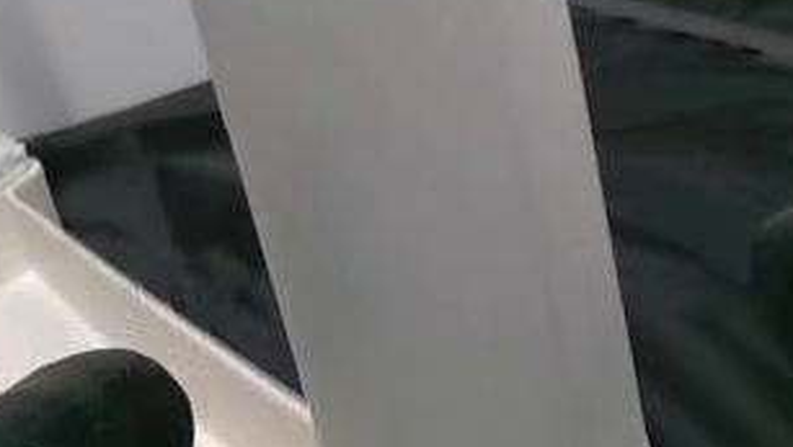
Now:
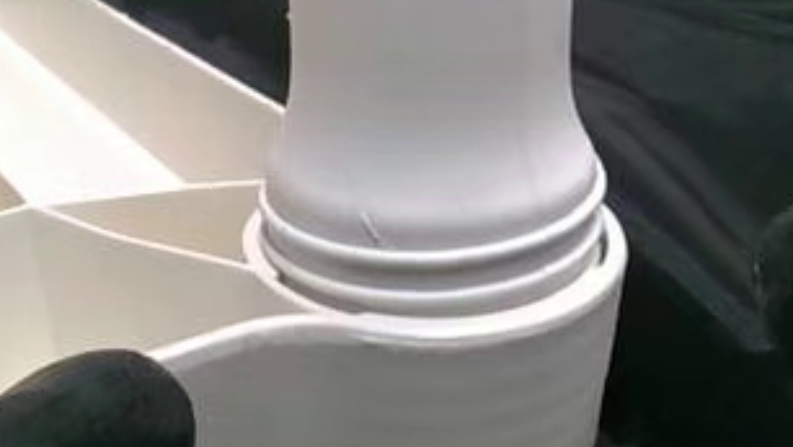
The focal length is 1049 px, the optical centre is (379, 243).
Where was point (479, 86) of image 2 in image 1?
out of view
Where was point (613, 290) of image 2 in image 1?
out of view
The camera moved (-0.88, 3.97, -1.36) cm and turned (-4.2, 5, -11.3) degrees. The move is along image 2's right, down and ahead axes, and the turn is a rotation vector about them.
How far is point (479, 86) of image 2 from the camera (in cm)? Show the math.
Match in image 1: out of view, so can't triangulate
Depth ≈ 11.8 cm
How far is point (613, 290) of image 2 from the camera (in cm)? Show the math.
Match in image 1: out of view, so can't triangulate
Depth ≈ 13.4 cm
